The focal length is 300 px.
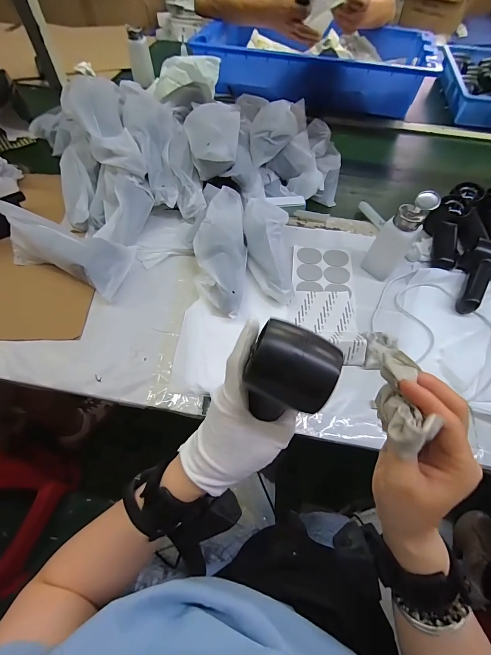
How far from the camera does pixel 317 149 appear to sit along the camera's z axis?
675 millimetres

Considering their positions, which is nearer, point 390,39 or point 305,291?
point 305,291

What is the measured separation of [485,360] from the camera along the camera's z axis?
0.47m

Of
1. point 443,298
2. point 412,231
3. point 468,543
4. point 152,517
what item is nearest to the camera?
point 152,517

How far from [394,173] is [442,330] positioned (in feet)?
3.68

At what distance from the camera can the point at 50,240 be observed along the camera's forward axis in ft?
1.57

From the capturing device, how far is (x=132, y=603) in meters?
0.22

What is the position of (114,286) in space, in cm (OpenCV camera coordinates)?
(-21.8, -6.8, 50.6)

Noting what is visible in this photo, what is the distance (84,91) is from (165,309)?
443mm

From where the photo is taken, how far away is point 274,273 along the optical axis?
49.7 centimetres

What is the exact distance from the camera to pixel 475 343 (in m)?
0.48

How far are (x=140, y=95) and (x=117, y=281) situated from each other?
364 millimetres

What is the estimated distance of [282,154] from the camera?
2.060 ft

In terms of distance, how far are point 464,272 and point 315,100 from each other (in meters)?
0.67

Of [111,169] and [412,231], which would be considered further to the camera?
[111,169]

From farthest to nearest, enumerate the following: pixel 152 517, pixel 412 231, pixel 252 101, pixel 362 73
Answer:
pixel 362 73
pixel 252 101
pixel 412 231
pixel 152 517

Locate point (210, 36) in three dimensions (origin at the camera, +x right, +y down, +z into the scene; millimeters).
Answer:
(-112, -933, 975)

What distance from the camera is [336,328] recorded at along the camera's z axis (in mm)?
499

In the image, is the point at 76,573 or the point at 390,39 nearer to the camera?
the point at 76,573

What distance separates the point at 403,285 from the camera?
55.3 cm

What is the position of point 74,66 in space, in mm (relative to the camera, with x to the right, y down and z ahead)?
(-582, -885, 1031)

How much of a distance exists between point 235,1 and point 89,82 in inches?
29.23

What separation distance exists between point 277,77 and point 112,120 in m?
0.56
